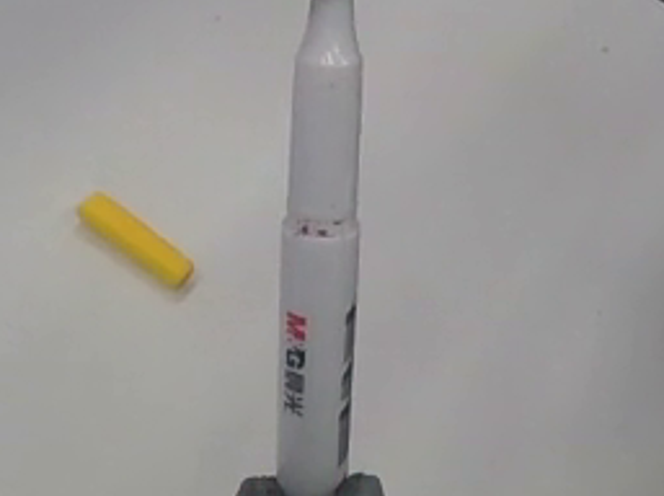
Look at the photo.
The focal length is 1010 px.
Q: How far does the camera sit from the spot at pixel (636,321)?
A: Approximately 41.9cm.
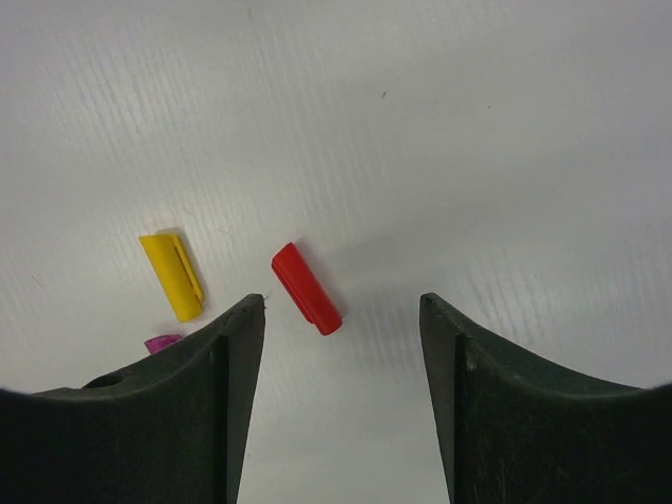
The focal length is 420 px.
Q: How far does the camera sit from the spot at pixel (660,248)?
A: Approximately 16.2cm.
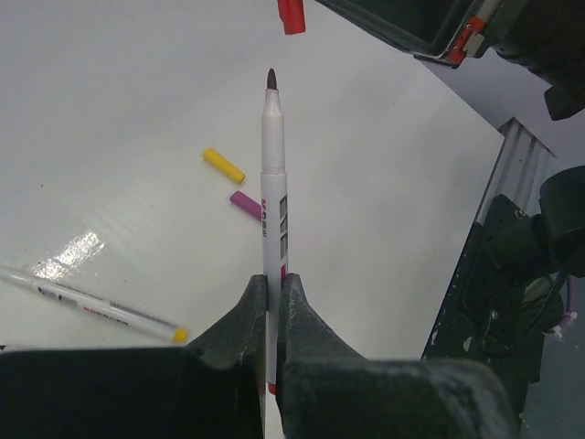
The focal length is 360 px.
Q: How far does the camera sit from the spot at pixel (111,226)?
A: Approximately 26.4cm.
